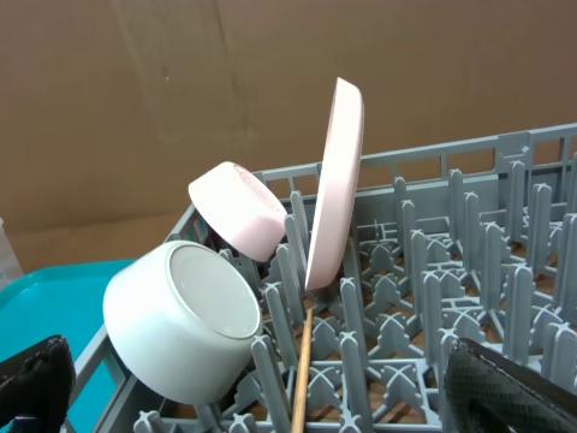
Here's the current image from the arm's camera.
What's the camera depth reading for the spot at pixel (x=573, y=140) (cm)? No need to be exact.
The depth of the spot at pixel (x=573, y=140) is 42 cm.
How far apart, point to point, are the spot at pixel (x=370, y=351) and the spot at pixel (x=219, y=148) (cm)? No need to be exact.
The spot at pixel (x=219, y=148) lies at a distance from the spot at pixel (x=370, y=351) of about 41 cm.
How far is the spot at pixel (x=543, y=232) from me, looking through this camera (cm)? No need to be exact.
From where the picture was taken, the spot at pixel (x=543, y=232) is about 35 cm away.
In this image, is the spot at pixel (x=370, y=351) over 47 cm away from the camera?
no
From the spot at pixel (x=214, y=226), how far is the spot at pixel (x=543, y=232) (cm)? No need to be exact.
The spot at pixel (x=214, y=226) and the spot at pixel (x=543, y=232) are 29 cm apart.
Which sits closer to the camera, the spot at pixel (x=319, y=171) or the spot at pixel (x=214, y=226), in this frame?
Comparing the spot at pixel (x=319, y=171) and the spot at pixel (x=214, y=226), the smaller distance from the camera belongs to the spot at pixel (x=214, y=226).
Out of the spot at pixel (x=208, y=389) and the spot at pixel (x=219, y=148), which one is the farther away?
Between the spot at pixel (x=208, y=389) and the spot at pixel (x=219, y=148), the one lying at greater depth is the spot at pixel (x=219, y=148).
